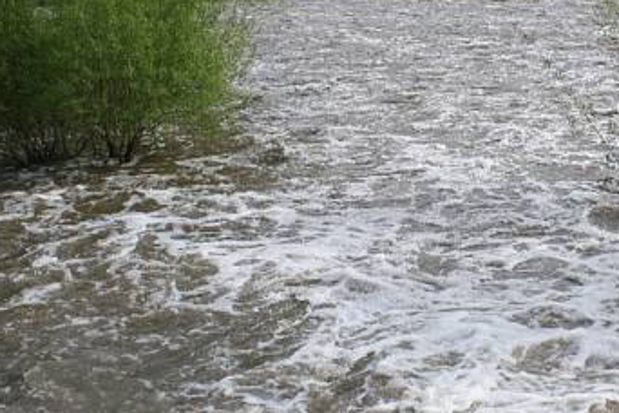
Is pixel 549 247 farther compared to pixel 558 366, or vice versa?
pixel 549 247

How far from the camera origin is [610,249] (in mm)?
11945

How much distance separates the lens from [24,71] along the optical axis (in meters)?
16.8

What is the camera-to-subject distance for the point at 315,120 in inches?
826

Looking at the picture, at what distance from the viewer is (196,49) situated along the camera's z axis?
1663cm

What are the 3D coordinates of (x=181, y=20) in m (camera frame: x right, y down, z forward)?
(-1.76, -2.59, 16.73)

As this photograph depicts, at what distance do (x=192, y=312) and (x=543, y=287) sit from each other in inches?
126

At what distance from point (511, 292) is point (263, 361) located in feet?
8.49

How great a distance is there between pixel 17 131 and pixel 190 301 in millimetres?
7205

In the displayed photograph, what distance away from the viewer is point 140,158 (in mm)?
17818

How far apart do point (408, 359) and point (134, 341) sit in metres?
2.38

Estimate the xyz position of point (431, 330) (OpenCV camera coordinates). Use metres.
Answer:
(1.02, 1.04, 9.89)

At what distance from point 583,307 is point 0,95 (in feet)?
32.4

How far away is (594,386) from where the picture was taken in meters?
8.45

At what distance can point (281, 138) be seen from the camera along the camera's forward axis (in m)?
19.4

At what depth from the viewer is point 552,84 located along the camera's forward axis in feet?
78.5

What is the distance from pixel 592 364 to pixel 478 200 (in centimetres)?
567

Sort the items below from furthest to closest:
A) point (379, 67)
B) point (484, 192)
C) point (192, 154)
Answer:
point (379, 67) → point (192, 154) → point (484, 192)

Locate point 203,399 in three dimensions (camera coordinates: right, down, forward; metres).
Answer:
(-0.76, 1.41, 8.80)

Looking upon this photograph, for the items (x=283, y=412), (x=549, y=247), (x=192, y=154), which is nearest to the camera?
(x=283, y=412)

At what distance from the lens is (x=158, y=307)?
10991mm

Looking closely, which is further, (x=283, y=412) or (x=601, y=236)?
(x=601, y=236)

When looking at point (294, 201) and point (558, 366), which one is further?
point (294, 201)
